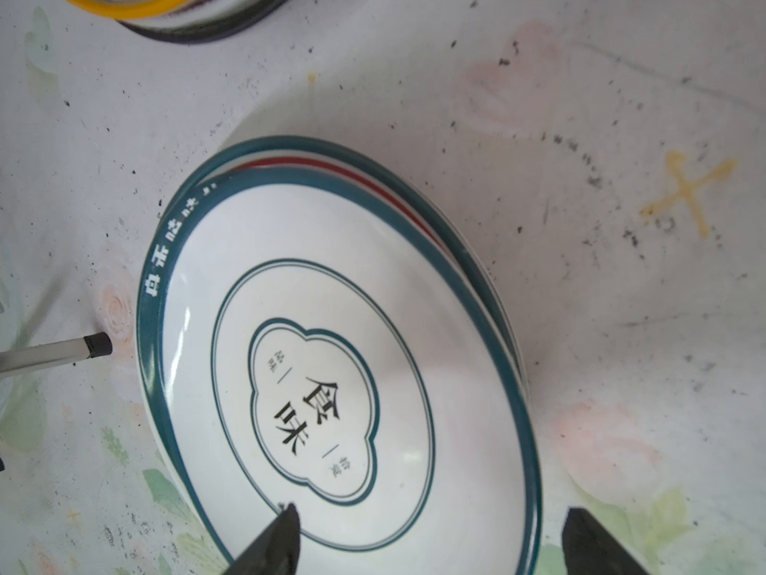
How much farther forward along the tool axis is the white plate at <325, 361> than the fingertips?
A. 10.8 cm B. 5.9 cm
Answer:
B. 5.9 cm
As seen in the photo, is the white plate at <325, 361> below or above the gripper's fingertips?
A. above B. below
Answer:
A. above
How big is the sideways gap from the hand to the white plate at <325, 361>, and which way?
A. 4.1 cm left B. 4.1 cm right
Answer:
A. 4.1 cm left
